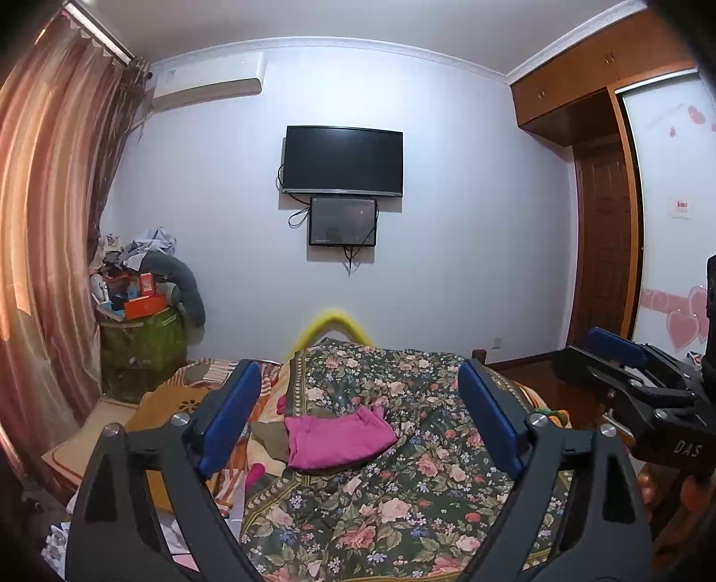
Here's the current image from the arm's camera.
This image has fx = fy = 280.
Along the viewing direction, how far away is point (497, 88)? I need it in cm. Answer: 164.5 cm
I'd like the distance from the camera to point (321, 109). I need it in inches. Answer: 59.7 in
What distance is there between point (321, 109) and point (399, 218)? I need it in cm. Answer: 90.2 cm
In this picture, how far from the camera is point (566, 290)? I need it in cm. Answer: 205.1 cm
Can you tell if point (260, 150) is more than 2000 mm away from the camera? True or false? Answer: false
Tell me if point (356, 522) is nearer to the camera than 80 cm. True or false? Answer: true
